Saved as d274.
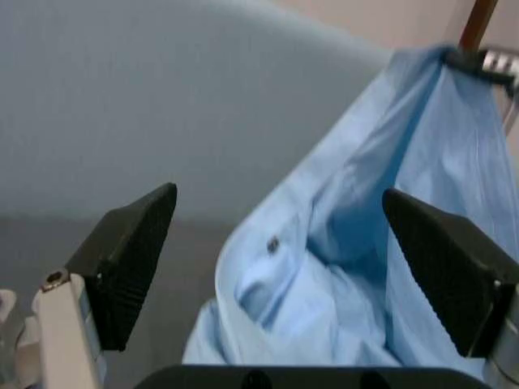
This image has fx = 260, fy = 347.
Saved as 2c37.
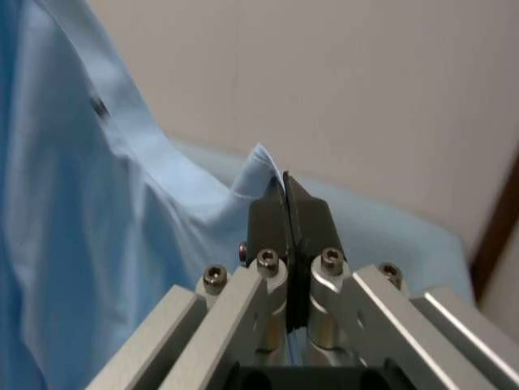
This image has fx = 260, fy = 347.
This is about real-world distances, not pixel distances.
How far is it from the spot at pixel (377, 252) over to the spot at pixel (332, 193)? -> 162 millimetres.
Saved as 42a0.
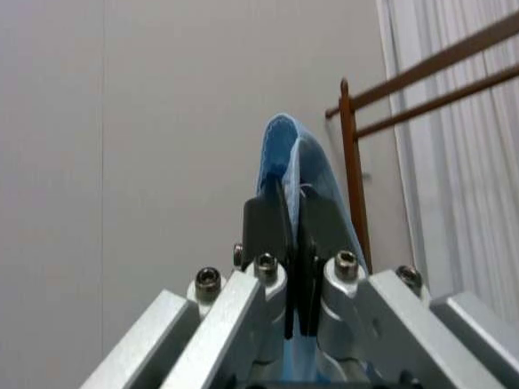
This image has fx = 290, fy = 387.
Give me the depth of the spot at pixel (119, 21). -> 621 millimetres.
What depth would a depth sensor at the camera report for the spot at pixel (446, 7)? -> 1063 millimetres.
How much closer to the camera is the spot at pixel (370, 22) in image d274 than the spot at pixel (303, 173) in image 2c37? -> 117 millimetres.
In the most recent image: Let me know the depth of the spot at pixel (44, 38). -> 537 millimetres.
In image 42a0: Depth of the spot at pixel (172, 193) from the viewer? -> 626 millimetres.
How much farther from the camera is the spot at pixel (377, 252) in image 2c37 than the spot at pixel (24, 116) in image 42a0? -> 182 millimetres.
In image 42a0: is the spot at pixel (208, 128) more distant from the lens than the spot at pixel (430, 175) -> No.
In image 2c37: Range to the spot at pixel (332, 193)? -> 722 millimetres.
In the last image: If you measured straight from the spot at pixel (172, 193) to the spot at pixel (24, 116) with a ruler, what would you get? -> 278 millimetres.
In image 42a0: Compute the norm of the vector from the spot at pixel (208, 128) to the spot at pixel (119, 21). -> 256 millimetres.
